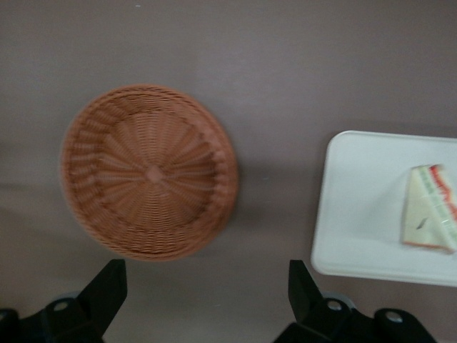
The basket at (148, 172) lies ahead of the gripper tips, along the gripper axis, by 0.33 metres.
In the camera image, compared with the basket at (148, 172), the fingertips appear lower.
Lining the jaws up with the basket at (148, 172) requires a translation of 0.13 metres left and 0.00 metres up.
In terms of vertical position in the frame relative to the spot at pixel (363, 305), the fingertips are further up.
